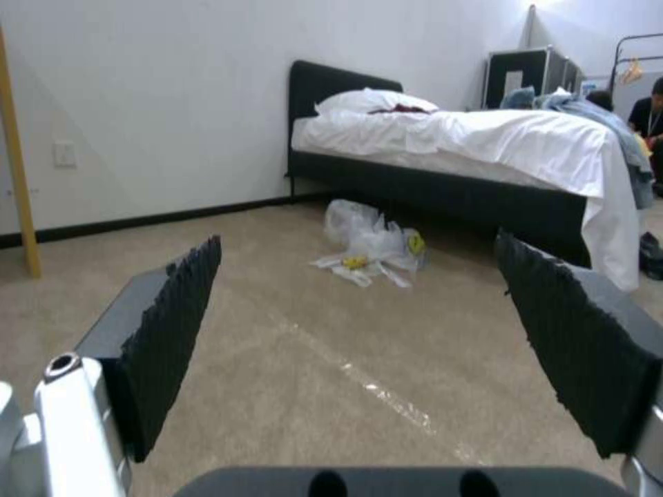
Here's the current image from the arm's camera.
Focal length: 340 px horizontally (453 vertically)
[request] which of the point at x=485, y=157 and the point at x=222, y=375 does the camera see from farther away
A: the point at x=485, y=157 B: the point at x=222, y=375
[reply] A
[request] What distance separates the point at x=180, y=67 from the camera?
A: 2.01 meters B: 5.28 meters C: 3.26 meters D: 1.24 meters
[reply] A
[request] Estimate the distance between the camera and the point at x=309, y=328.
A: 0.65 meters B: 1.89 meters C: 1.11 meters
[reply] C
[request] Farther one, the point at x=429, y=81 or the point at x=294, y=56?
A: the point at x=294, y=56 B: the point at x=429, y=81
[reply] B
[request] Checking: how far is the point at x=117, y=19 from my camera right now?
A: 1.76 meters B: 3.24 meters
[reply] A
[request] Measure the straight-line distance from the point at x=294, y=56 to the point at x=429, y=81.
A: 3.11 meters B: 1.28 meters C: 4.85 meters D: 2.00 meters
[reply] D
